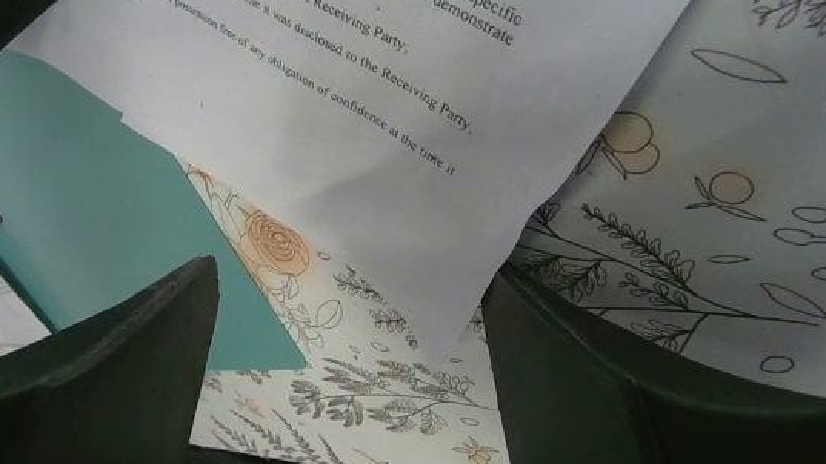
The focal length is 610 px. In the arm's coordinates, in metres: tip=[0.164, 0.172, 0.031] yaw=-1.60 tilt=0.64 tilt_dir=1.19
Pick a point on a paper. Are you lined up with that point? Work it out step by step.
Paper: at (382, 22)
Where the gripper would land if lowered vertically: (393, 226)
Error right in the image ≈ -0.006 m
Error up in the image ≈ 0.056 m
Image right, in the arm's axes = (cos(yaw), sin(yaw)) = (cos(-1.60), sin(-1.60)) = (-0.029, -1.000)
Image up, in the arm's axes = (-sin(yaw), cos(yaw)) = (1.000, -0.029)
Move = error right × image right + error up × image up = -0.006 × (-0.029, -1.000) + 0.056 × (1.000, -0.029) = (0.056, 0.004) m
New position = tip + move = (0.164, 0.172) + (0.056, 0.004) = (0.220, 0.176) m
Distance to move = √(0.056² + 0.004²) = 0.056 m
Lined up (within 0.02 m)? 0.056 ≥ 0.02, so no
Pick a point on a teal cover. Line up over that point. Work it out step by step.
Teal cover: at (102, 211)
Where the gripper would land if lowered vertically: (393, 226)
Error right in the image ≈ -0.148 m
Error up in the image ≈ -0.063 m, after correcting for the viewing angle (in raw pixels, the point is above the landing spot)
Image right, in the arm's axes = (cos(yaw), sin(yaw)) = (cos(-1.60), sin(-1.60)) = (-0.029, -1.000)
Image up, in the arm's axes = (-sin(yaw), cos(yaw)) = (1.000, -0.029)
Move = error right × image right + error up × image up = -0.148 × (-0.029, -1.000) + (-0.063) × (1.000, -0.029) = (-0.059, 0.150) m
New position = tip + move = (0.164, 0.172) + (-0.059, 0.150) = (0.105, 0.322) m
Distance to move = √((-0.059)² + 0.150²) = 0.161 m
Lined up before moving (within 0.02 m)? 0.161 ≥ 0.02, so no
